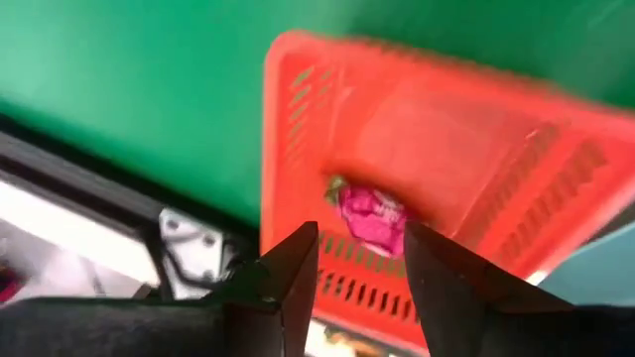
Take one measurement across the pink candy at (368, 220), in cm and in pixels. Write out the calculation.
True span ≈ 3.3 cm
Edge pixels: (358, 242), (383, 193)
Span in pixels = √((383 - 358)² + (242 - 193)²) = 55 px
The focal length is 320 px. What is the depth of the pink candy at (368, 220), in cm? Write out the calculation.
Distance = focal length × true span / span in pixels = 320 × 3.3 / 55 = 19.2 cm
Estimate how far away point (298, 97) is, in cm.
12.1
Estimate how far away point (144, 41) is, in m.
0.17
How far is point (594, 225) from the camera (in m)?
0.10
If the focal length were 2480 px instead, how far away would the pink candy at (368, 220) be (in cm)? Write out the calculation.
Distance = focal length × true span / span in pixels = 2480 × 3.3 / 55 = 148.8 cm
